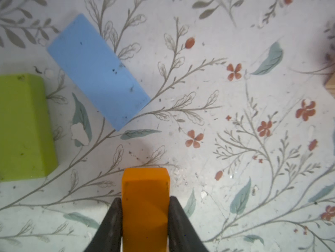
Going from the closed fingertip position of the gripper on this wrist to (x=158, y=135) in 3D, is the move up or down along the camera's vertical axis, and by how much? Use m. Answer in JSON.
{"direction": "up", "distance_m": 0.044}

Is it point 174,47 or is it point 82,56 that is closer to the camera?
point 82,56

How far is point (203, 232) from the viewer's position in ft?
0.42

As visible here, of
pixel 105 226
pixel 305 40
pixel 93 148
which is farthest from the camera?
pixel 305 40

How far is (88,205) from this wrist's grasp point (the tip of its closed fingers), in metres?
0.05

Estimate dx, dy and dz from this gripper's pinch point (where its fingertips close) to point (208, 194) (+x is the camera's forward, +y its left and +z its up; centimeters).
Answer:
(3.1, -4.8, -0.3)

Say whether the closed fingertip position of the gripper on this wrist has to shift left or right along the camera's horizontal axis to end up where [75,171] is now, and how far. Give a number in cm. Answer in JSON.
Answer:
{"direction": "left", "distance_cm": 5.4}

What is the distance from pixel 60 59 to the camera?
0.239 feet

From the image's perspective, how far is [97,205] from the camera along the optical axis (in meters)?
0.10

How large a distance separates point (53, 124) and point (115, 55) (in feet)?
0.21

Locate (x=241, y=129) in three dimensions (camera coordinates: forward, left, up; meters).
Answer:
(0.121, -0.056, -0.003)

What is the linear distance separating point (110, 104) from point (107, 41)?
0.04m

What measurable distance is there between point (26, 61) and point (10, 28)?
0.02 meters

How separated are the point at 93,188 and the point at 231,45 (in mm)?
142

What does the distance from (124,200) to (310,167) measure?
158 mm

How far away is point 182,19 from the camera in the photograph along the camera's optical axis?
99mm

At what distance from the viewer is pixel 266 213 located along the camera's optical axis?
13.9cm

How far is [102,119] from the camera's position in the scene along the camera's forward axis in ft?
0.32

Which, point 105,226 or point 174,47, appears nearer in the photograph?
point 105,226

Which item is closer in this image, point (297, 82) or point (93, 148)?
point (93, 148)

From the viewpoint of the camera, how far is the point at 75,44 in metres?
0.07

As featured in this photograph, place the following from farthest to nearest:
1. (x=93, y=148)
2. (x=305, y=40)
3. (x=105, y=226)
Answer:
1. (x=305, y=40)
2. (x=93, y=148)
3. (x=105, y=226)

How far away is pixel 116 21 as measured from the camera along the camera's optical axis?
0.09 meters

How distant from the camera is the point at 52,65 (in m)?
0.08

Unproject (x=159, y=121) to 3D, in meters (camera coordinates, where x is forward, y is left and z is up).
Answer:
(0.106, 0.007, 0.003)

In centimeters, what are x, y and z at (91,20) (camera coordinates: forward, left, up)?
(8.5, 5.0, 6.5)

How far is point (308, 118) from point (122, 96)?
148 mm
